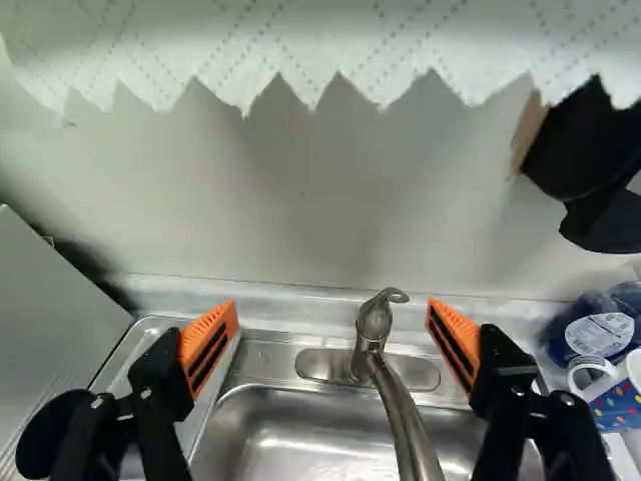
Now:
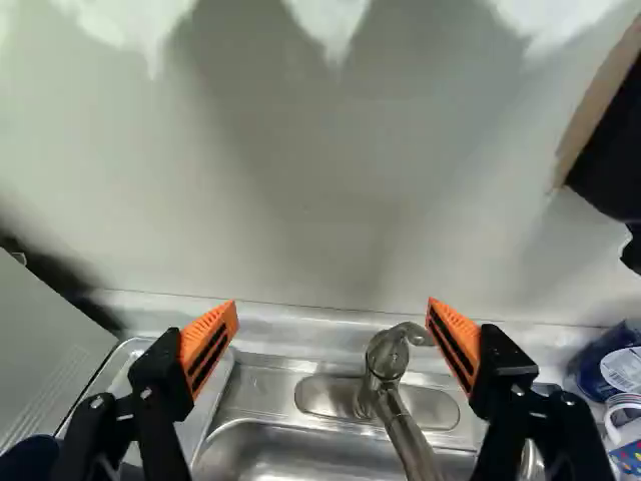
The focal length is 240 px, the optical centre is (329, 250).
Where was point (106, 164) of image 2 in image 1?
[131, 158]
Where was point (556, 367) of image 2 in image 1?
[529, 339]
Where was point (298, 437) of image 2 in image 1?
[299, 399]
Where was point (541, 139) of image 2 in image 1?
[496, 135]
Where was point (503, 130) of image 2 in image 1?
[464, 128]
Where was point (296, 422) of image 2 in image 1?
[297, 386]
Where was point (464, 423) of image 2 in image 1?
[444, 385]
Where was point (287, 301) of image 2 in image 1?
[288, 280]
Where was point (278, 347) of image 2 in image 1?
[281, 323]
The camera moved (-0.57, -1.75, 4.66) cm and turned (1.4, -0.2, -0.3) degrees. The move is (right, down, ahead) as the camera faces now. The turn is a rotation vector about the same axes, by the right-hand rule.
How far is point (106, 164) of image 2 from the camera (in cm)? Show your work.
Match in image 1: (131, 158)
Lens distortion: small
Corrected for the turn = (131, 158) rotated by (-1.4, 0.2, 0.3) degrees = (135, 164)
Parallax in x = 135 − 106 = 29 px
Pixels from centre = 135 − 329 = -194 px
Depth = (focal length × move right − pixels from centre × move ahead) / parallax = (240 × (-0.57) − (-194) × 4.66) / 29 = (-136.8 − (-904.04)) / 29 = 767.24 / 29 = 26.5 cm
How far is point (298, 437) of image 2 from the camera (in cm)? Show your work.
Match in image 1: (299, 399)
Lens distortion: small
Corrected for the turn = (299, 399) rotated by (-1.4, 0.2, 0.3) degrees = (299, 407)
Parallax in y = 407 − 437 = -30 px
Pixels from centre = 407 − 250 = 157 px
Depth = (focal length × move down − pixels from centre × move ahead) / parallax = (240 × (-1.75) − 157 × 4.66) / (-30) = (-420 − 731.62) / (-30) = -1151.62 / (-30) = 38.4 cm
